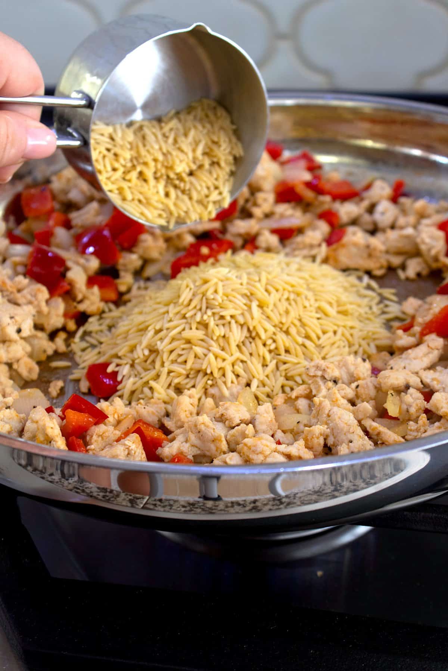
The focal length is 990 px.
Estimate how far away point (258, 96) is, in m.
0.46
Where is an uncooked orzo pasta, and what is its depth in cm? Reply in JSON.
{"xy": [236, 327], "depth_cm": 40.2}
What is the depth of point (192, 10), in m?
0.55
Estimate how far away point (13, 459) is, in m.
0.32
